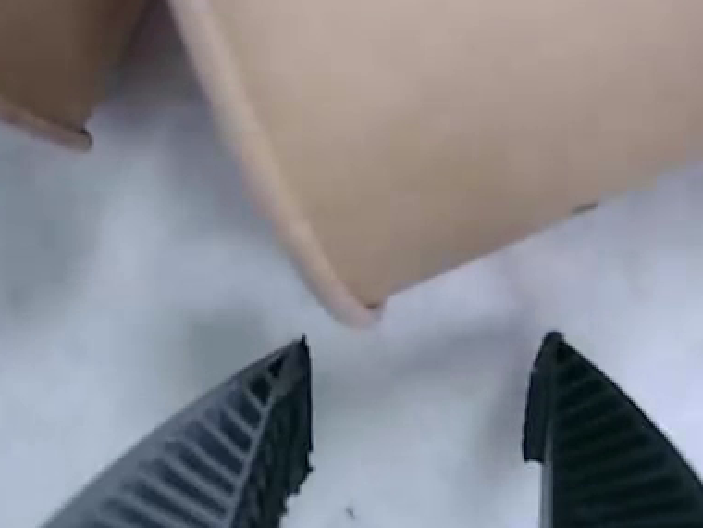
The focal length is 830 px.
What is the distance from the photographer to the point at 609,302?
0.125 meters

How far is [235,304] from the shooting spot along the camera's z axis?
143 mm

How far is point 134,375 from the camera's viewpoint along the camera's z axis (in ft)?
0.488

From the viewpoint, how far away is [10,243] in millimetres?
155

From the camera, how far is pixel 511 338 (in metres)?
0.130

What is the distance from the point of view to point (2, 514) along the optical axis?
0.156 m

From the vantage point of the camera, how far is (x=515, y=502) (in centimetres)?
13.0

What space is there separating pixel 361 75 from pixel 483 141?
1.3 centimetres

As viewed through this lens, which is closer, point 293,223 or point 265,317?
point 293,223

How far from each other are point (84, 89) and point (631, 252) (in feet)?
0.274

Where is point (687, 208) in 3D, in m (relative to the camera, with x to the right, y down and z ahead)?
(0.049, -0.008, 0.122)

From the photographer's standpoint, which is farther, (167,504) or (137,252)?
(137,252)

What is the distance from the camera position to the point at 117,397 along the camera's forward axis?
150 mm

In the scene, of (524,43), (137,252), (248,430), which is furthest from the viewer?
(137,252)

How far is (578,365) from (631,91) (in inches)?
1.78

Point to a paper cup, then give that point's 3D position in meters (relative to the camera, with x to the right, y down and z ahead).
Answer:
[511,19], at (0.014, -0.021, 0.071)

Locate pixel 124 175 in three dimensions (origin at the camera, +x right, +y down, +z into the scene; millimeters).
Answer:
(-40, -16, 148)
